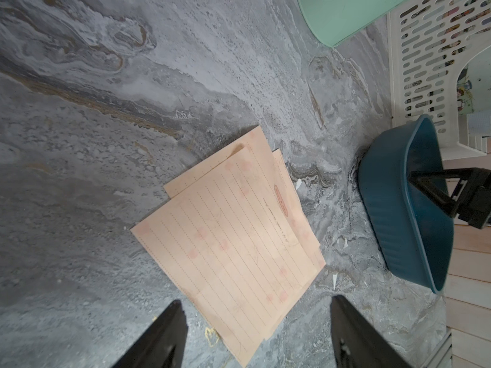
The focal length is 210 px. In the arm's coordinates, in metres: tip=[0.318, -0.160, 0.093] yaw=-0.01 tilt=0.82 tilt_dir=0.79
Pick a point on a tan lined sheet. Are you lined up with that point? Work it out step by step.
Tan lined sheet: pixel (219, 238)
Where the gripper would land if lowered vertically: (196, 266)
Offset right in the picture ~ 0.019 m
Offset up in the picture ~ 0.018 m
Picture right, in the arm's axes = (cos(yaw), sin(yaw)) = (cos(-0.01), sin(-0.01)) = (1.000, -0.010)
Picture up, in the arm's axes = (-sin(yaw), cos(yaw)) = (0.010, 1.000)
Move = offset right * picture right + offset up * picture up = 0.019 * (1.000, -0.010) + 0.018 * (0.010, 1.000) = (0.019, 0.018) m
New position = tip + move = (0.318, -0.160) + (0.019, 0.018) = (0.337, -0.142) m
Distance to move = sqrt(0.019**2 + 0.018**2) = 0.026 m
Lined up (within 0.02 m)? 0.026 >= 0.02, so no
